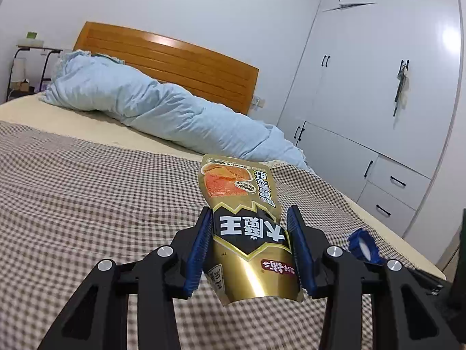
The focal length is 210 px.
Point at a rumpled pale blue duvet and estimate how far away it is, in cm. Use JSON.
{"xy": [156, 108], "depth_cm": 76.4}
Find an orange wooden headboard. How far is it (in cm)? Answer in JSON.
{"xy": [169, 63], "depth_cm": 158.7}
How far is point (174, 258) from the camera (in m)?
0.075
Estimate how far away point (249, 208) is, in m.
0.120
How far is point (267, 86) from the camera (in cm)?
209.1
